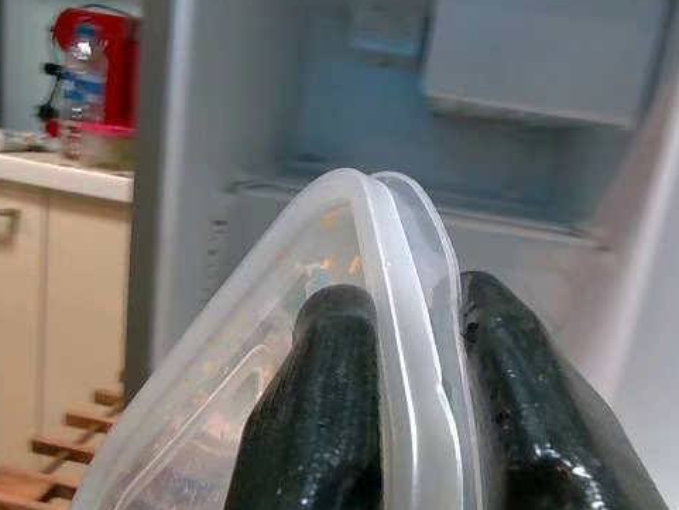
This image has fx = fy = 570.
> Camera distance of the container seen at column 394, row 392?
Around 2.8 in.
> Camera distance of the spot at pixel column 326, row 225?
Around 5.1 in.
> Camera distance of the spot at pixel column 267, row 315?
Around 5.7 in.
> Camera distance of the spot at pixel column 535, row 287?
Around 22.3 in.
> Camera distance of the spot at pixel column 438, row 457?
Around 2.6 in.
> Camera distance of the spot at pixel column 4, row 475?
Around 17.7 in.
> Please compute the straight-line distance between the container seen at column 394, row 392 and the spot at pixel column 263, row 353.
Around 3.2 in.
